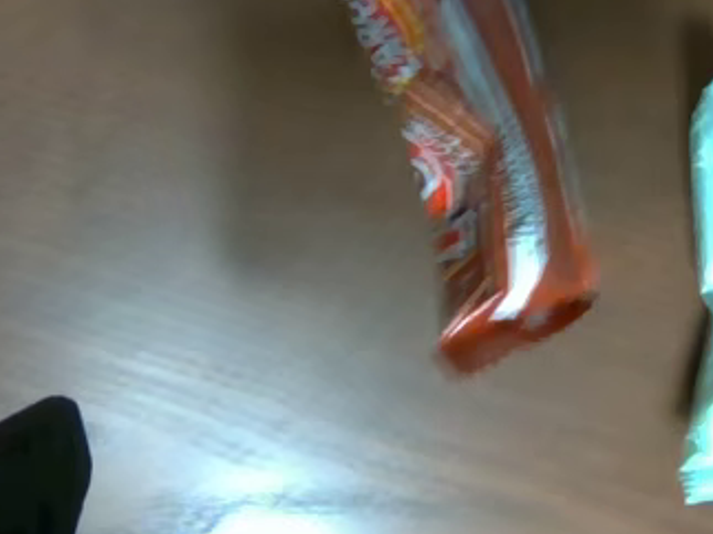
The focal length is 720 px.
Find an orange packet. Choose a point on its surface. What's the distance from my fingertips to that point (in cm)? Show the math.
Where the fingertips would meet: at (421, 438), depth ≈ 9.5 cm
Orange packet: at (458, 95), depth ≈ 17.9 cm
Forward = object depth − fingertip depth = 17.9 − 9.5 = 8.4 cm
Right of the fingertips ≈ 0.8 cm
Down from the fingertips ≈ -5.6 cm
Total distance = √(forward² + right² + down²) = √(8.4² + 0.8² + (-5.6)²) = 10.1 cm
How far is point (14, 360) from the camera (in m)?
0.19
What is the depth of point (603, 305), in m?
0.21
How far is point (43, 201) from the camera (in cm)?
18.8
